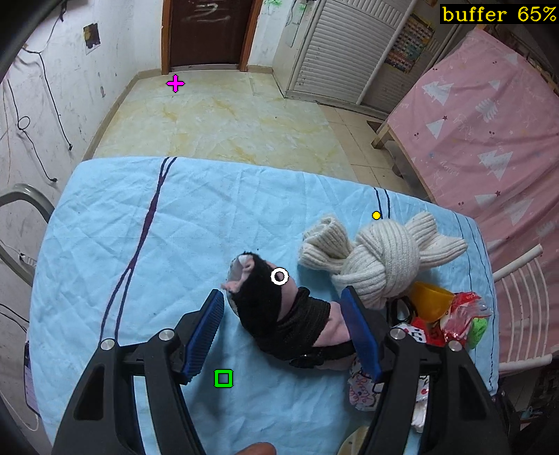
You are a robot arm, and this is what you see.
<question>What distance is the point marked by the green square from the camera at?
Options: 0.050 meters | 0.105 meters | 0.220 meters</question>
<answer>0.105 meters</answer>
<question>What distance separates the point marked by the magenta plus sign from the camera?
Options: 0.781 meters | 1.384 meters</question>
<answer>1.384 meters</answer>
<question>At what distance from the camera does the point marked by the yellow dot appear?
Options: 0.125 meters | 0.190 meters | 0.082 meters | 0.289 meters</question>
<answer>0.190 meters</answer>
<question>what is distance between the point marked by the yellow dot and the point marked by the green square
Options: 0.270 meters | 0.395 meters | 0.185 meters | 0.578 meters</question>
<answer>0.185 meters</answer>
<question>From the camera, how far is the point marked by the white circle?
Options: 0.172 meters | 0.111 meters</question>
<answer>0.111 meters</answer>
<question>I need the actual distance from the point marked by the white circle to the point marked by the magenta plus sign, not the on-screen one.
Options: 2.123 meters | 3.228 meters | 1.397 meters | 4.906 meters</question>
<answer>2.123 meters</answer>
